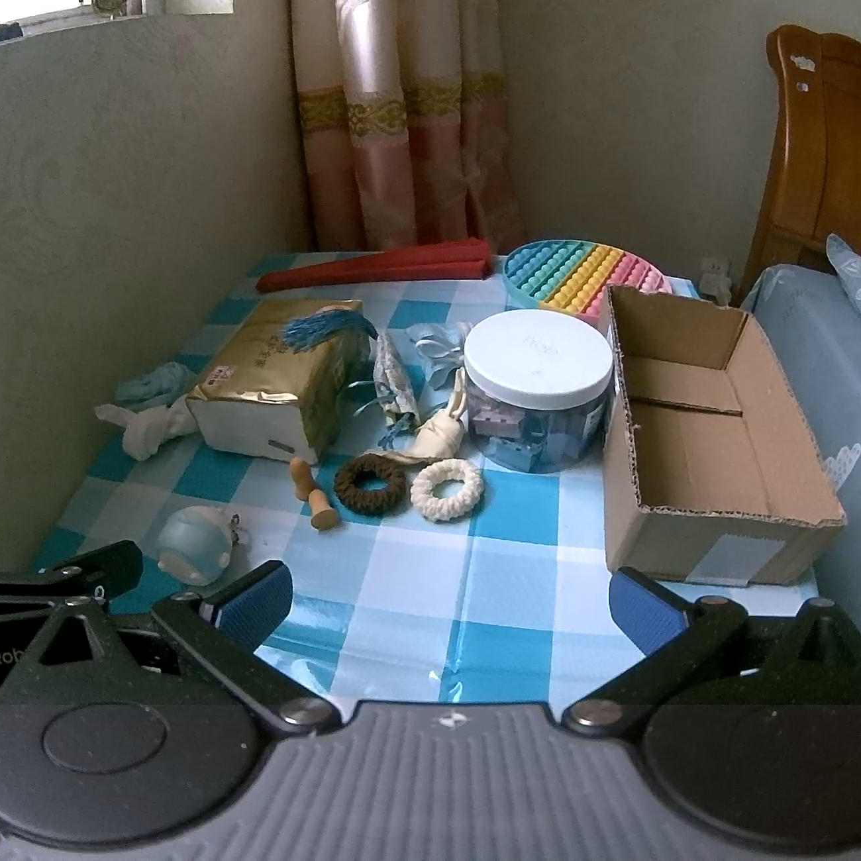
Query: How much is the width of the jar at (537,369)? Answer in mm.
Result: 89 millimeters, roughly.
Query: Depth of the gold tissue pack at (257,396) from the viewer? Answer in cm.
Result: Roughly 30.6 centimeters.
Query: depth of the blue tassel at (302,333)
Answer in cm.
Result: Maybe 34.4 centimeters.
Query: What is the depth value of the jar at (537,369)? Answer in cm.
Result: I'd say 30.1 centimeters.
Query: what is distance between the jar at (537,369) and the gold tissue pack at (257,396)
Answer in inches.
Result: That's roughly 7.1 inches.
